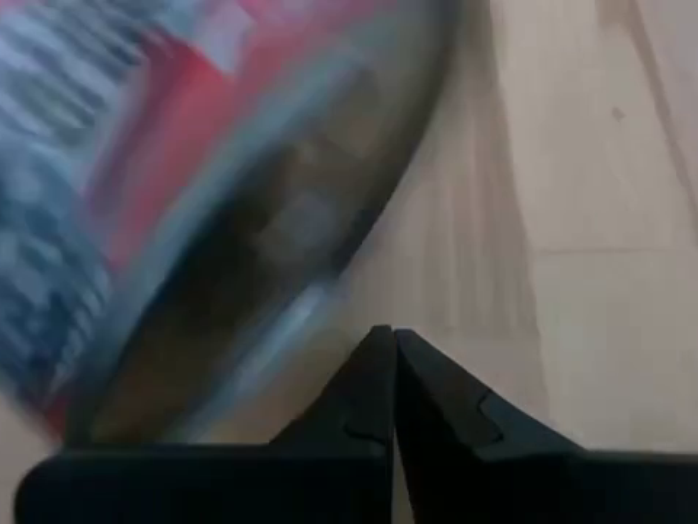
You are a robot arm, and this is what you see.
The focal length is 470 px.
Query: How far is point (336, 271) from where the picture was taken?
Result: Roughly 0.12 m.
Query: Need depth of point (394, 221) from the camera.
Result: Its depth is about 0.13 m.
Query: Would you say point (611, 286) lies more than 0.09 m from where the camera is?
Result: Yes.
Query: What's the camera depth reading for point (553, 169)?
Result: Approximately 0.13 m.
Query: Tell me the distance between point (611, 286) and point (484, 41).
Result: I'd say 0.08 m.
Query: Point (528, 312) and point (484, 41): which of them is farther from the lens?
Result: Point (484, 41) is farther.
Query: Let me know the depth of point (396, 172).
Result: Around 0.13 m.
